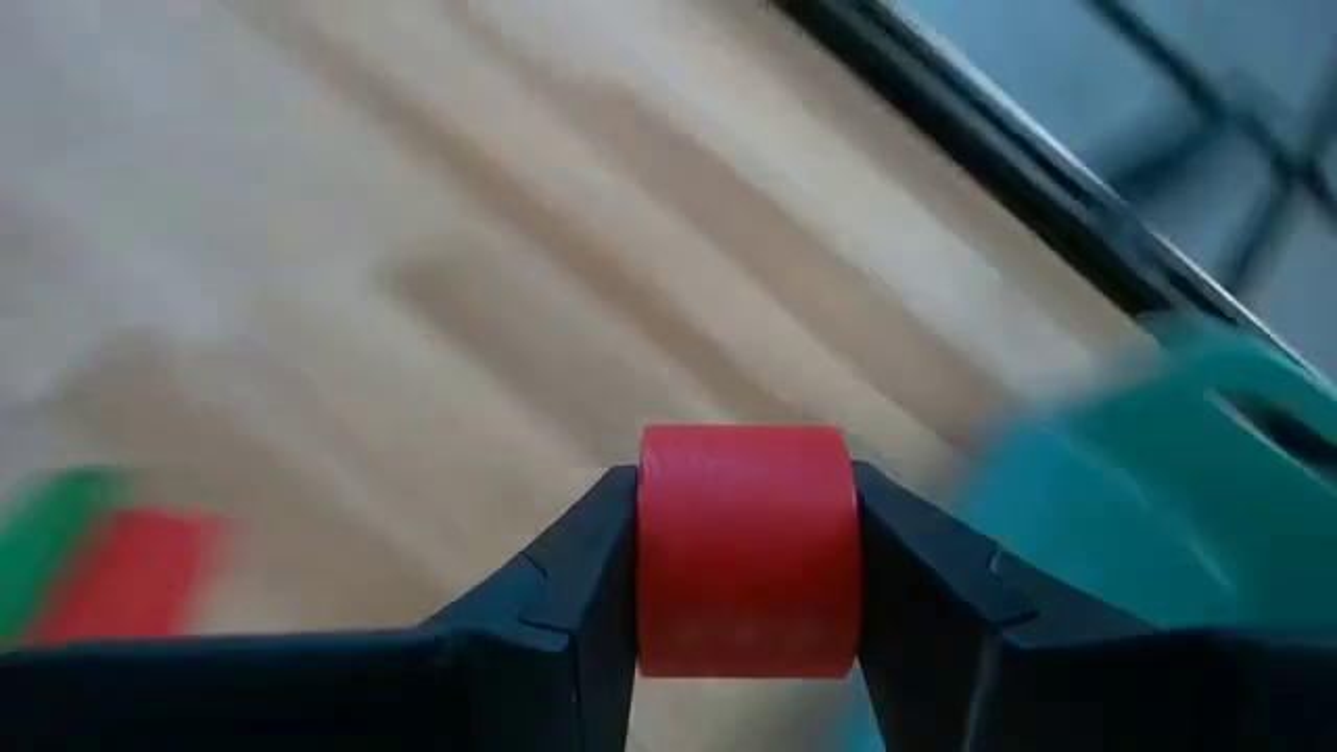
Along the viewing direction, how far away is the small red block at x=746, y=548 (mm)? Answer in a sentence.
Seen from the camera, the small red block at x=746, y=548 lies at a depth of 86 mm.

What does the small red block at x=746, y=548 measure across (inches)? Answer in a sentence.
Measured across, the small red block at x=746, y=548 comes to 1.1 in.

